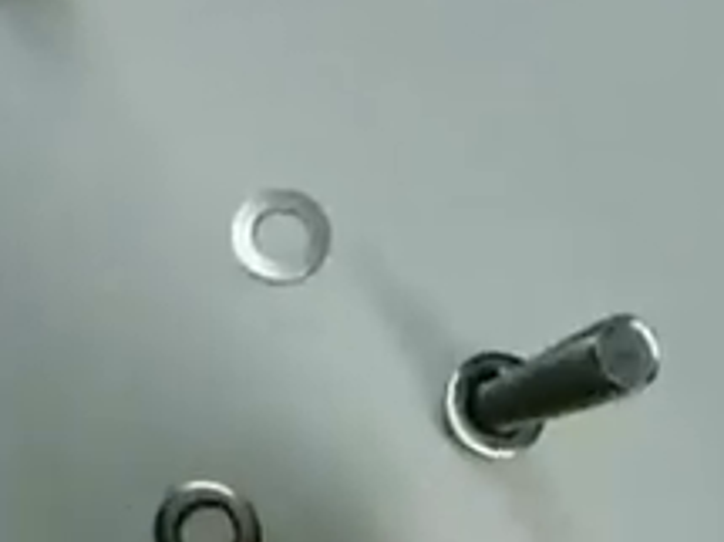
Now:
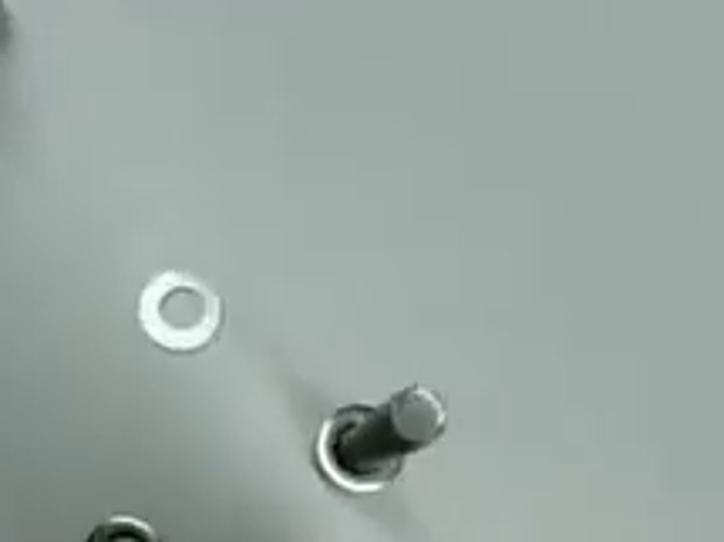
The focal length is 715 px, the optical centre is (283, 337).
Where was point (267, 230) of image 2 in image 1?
[381, 148]
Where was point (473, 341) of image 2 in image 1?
[613, 285]
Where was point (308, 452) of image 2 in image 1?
[434, 408]
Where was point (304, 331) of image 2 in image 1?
[426, 265]
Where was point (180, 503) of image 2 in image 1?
[278, 467]
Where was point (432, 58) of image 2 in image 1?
out of view
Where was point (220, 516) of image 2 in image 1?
[324, 484]
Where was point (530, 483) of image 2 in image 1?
[673, 450]
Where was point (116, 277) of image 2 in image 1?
[200, 199]
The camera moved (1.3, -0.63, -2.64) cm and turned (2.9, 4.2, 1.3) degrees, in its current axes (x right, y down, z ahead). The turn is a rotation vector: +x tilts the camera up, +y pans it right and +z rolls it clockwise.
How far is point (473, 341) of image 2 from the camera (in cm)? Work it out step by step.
Same point in image 1: (613, 285)
Lens distortion: too large to triangulate
Estimated depth ≈ 17.3 cm
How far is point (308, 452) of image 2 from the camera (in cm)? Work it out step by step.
Same point in image 1: (434, 408)
Lens distortion: small
Without the rotation = (434, 408) rotated by (-2.9, -4.2, -1.3) degrees = (383, 441)
Disparity in x = 383 - 308 = 75 px
Pixels from centre = 383 - 283 = 100 px
Depth = (focal length · move right - pixels from centre · move ahead) / disparity = (715 · 1.3 - 100 · (-2.64)) / 75 = (929.5 - (-264)) / 75 = 1193.5 / 75 = 15.9 cm
